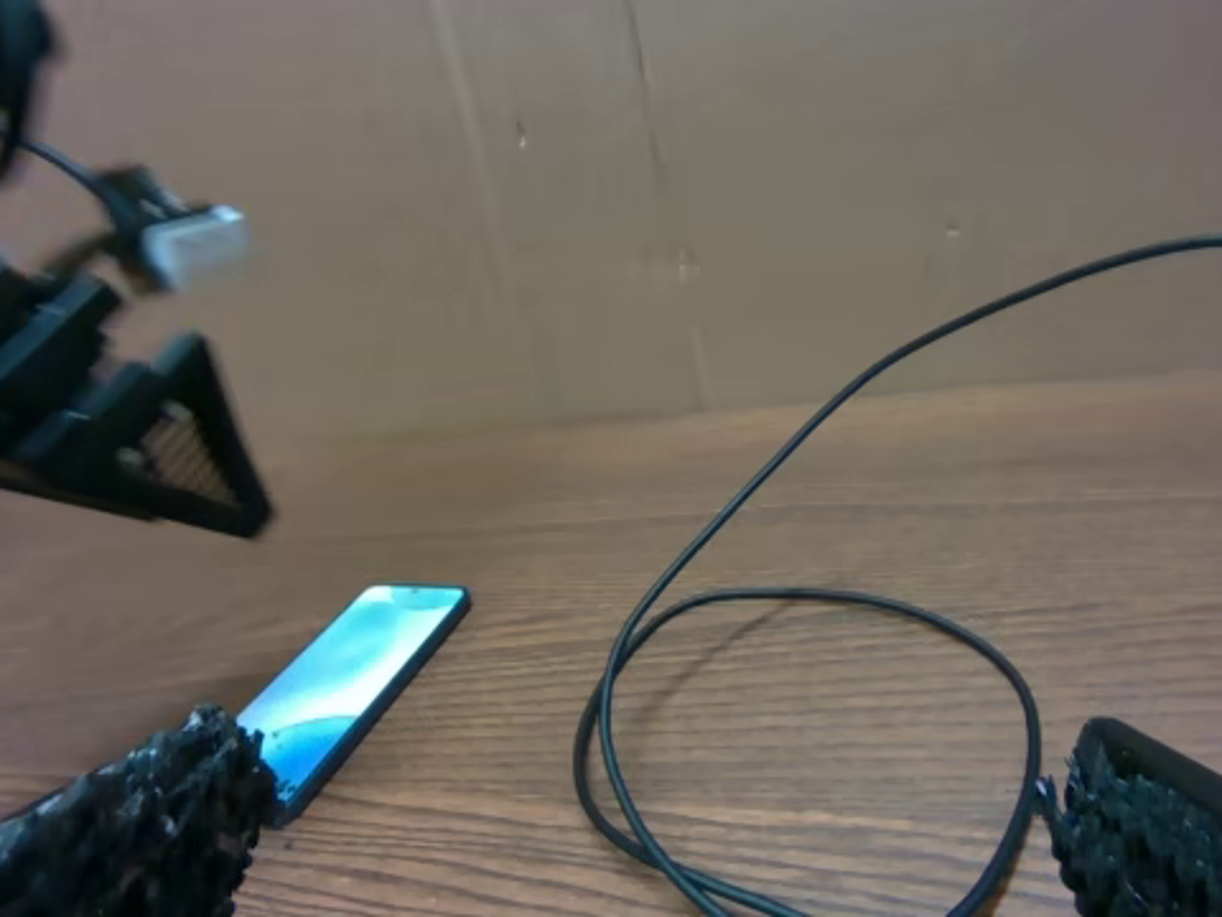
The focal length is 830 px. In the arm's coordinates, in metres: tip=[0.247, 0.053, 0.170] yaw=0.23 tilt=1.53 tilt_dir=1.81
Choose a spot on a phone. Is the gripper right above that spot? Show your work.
Phone: pixel (327, 699)
Spot straight below the gripper: below the image
Offset right in the image ≈ -0.207 m
Offset up in the image ≈ 0.234 m
Image right, in the arm's axes = (cos(yaw), sin(yaw)) = (cos(0.23), sin(0.23)) = (0.974, 0.228)
Image up, in the arm's axes = (-sin(yaw), cos(yaw)) = (-0.228, 0.974)
Move = offset right · image right + offset up · image up = -0.207 · (0.974, 0.228) + 0.234 · (-0.228, 0.974) = (-0.255, 0.181) m
Goal = tip + move = (0.247, 0.053) + (-0.255, 0.181) = (-0.008, 0.234) m
Length of the move = √((-0.255)² + 0.181²) = 0.313 m
Lined up (within 0.02 m)? 0.313 ≥ 0.02, so no
